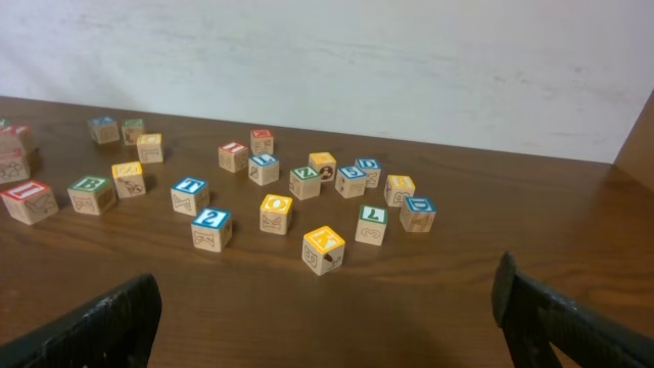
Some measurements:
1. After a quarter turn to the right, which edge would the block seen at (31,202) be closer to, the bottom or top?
Top
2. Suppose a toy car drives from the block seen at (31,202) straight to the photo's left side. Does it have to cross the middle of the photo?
No
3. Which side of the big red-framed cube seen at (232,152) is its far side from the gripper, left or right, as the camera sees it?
Left
